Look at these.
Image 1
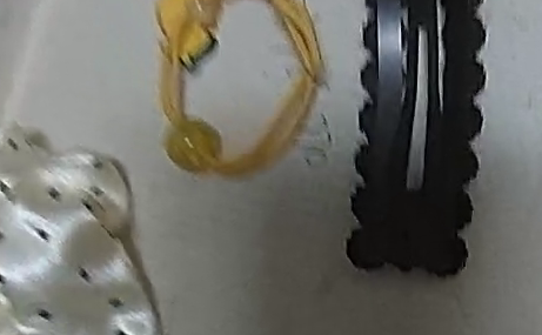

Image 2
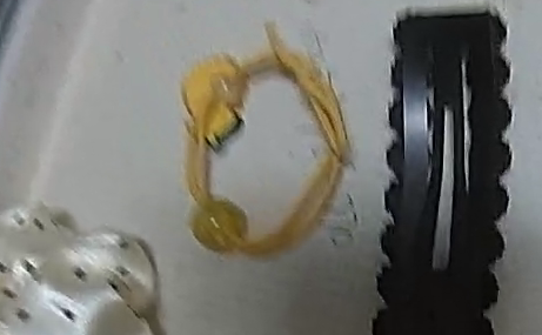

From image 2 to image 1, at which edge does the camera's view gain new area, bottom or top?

Bottom

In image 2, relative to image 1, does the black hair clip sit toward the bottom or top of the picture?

Bottom

